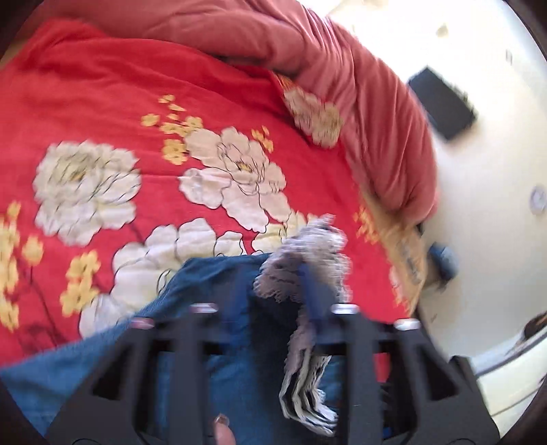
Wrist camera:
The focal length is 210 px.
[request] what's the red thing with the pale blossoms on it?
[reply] it's a piece of fabric with a floral print, like a cover or cushion.
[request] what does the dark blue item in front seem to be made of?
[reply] it seems to be made of soft woven cloth.
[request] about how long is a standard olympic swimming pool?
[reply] an olympic pool is 50 metres long.
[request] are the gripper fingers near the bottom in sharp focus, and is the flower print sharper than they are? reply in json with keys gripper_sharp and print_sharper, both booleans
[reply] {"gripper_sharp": false, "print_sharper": true}
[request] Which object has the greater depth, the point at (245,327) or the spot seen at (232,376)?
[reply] point at (245,327)
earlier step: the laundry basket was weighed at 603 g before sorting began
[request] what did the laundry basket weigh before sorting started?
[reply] it weighed 603 g.
